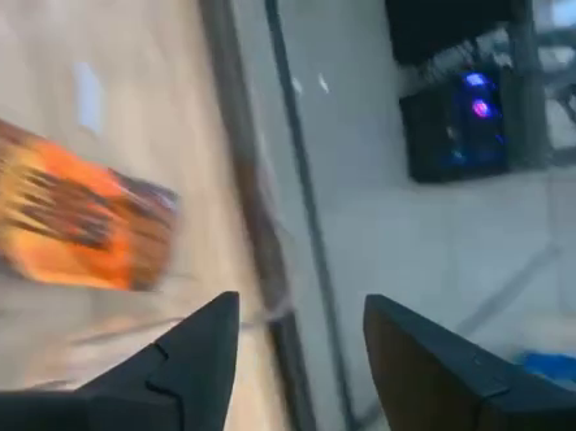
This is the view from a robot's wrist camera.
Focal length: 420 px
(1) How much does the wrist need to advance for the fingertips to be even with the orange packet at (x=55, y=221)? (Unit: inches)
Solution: roughly 4.4 inches
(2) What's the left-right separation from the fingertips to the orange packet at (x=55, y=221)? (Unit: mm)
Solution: 123 millimeters to the left
